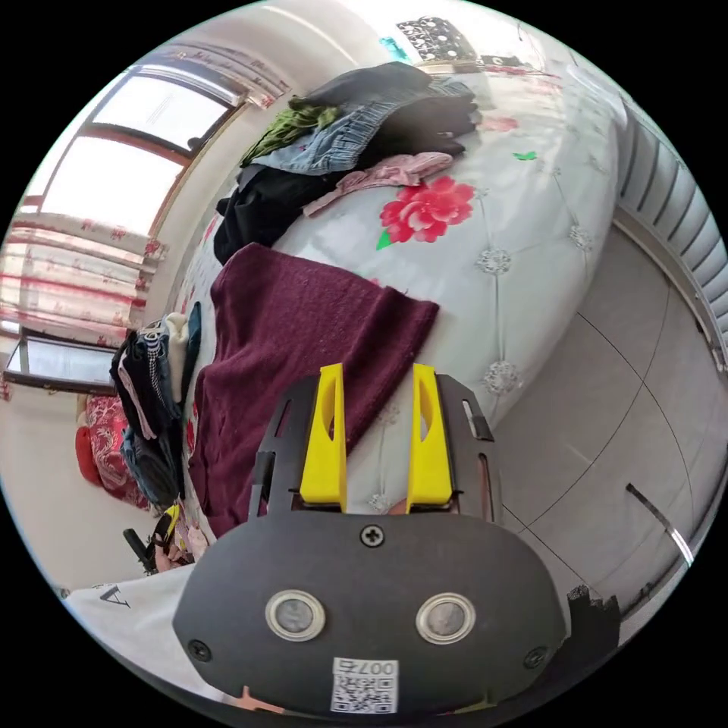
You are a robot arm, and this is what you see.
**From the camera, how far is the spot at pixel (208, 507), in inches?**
21.5 in

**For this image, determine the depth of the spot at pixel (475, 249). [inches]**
8.9 in

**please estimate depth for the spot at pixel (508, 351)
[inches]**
8.0 in

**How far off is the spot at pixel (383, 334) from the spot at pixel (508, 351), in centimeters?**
15.5 cm

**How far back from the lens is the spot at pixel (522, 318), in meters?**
0.194 m

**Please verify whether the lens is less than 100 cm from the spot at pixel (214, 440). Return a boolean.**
true

